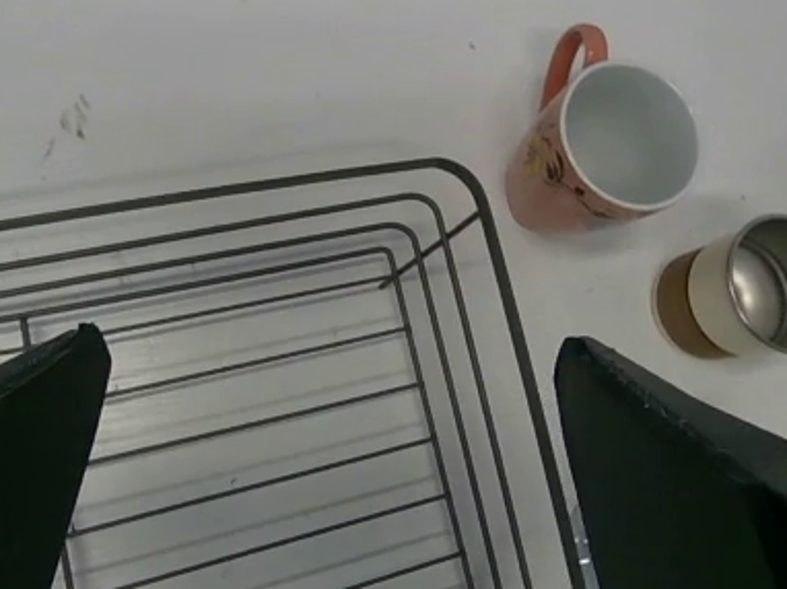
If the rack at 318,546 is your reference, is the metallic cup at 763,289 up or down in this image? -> up
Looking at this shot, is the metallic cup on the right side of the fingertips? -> yes
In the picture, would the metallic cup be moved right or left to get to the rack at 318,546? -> left
